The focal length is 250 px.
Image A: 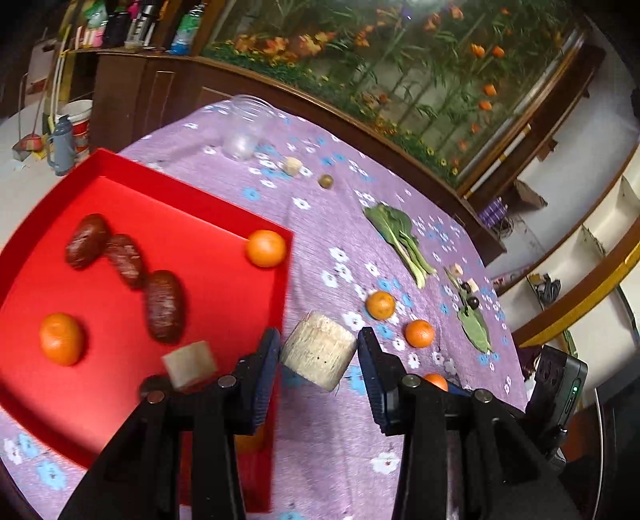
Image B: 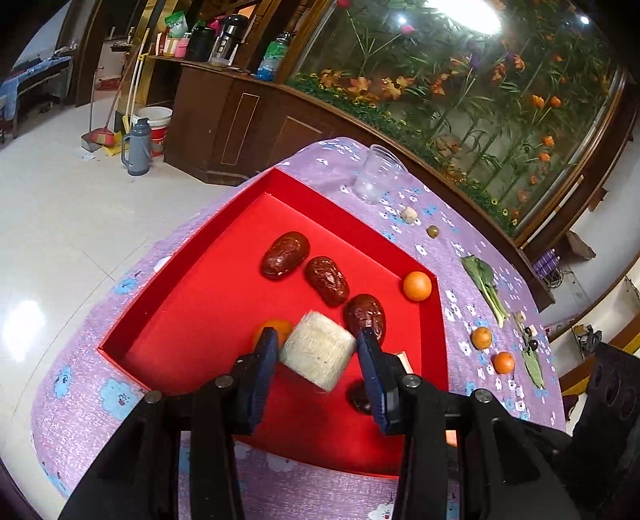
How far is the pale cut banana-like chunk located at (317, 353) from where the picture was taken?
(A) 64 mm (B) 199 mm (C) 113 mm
C

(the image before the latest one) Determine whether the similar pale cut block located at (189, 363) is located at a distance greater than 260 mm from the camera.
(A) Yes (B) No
B

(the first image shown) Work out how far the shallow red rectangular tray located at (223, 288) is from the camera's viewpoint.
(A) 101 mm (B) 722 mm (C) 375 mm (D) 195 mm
D

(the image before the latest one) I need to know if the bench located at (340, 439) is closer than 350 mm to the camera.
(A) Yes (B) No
A

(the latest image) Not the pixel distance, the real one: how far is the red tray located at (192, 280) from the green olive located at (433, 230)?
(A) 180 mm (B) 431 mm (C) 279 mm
B

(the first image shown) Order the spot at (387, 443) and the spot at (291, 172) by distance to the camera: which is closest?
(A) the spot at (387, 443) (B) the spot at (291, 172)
A

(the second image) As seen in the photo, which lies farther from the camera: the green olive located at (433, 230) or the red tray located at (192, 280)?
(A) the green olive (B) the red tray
A

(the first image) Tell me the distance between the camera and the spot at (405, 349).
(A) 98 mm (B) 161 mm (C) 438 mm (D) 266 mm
D

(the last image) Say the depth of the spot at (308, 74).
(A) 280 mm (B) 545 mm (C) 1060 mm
C

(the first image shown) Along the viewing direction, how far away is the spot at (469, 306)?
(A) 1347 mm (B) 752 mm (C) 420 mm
C

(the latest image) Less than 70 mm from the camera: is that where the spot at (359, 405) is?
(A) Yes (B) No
B

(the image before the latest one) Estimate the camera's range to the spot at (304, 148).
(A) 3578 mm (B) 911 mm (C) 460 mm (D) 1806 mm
C

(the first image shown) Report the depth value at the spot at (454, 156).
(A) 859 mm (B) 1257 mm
B

